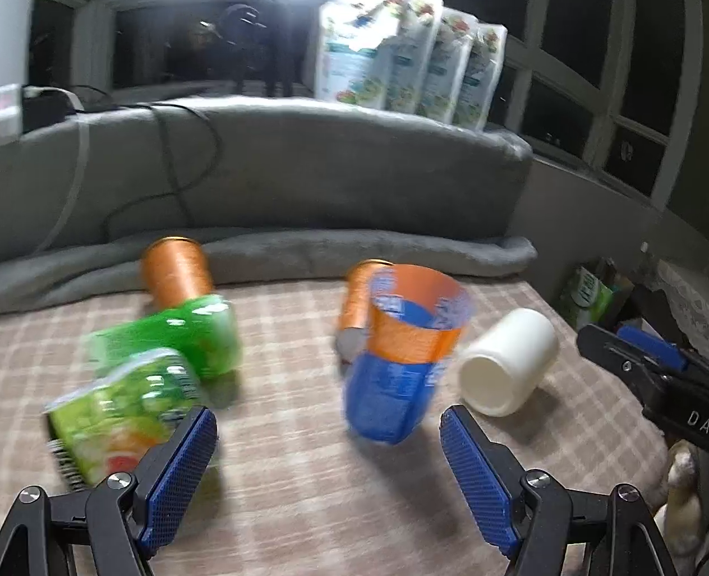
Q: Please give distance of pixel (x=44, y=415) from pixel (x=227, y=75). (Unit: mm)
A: 1109 mm
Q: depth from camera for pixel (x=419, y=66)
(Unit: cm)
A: 46 cm
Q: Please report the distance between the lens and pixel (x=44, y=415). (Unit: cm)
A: 12 cm
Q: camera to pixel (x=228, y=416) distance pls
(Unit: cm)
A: 24 cm
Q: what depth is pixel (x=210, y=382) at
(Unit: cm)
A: 26 cm
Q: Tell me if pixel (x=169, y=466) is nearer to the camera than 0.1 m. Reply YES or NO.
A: YES
